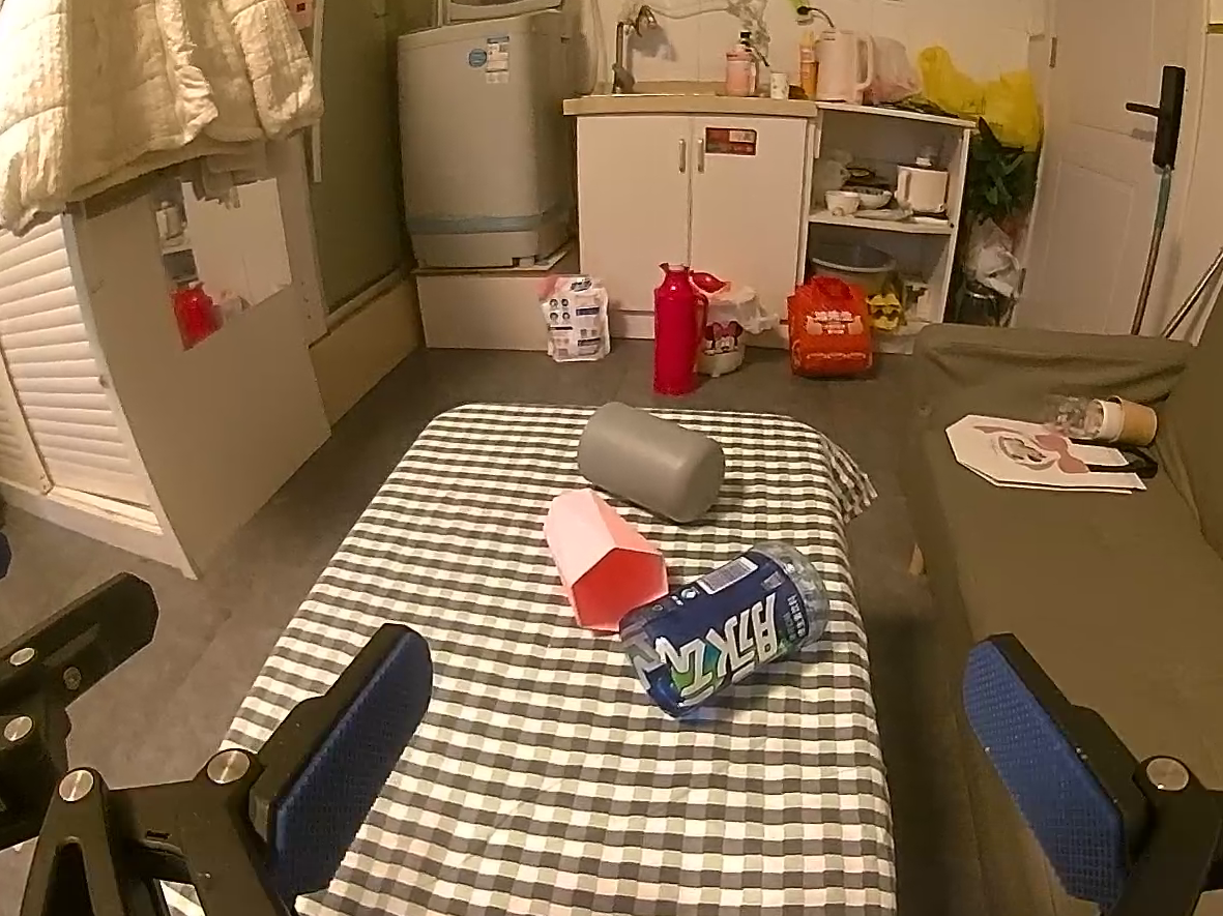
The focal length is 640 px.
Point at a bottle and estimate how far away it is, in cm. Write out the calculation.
Location: (756, 610)
Endpoints: (701, 578), (754, 670)
Span in the image = sqrt((754 - 701)^2 + (670 - 578)^2) = 106 px
Actual span: about 6.0 cm
Distance from the camera = focal length * actual span / span in the image = 640 * 6.0 / 106 = 36.2 cm
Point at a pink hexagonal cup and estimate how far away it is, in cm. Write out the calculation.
Location: (612, 567)
Endpoints: (559, 573), (645, 538)
Span in the image = sqrt((645 - 559)^2 + (573 - 538)^2) = 93 px
Actual span: about 5.8 cm
Distance from the camera = focal length * actual span / span in the image = 640 * 5.8 / 93 = 39.9 cm
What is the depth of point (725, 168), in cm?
178.5
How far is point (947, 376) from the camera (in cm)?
106.3
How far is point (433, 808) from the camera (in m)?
0.285
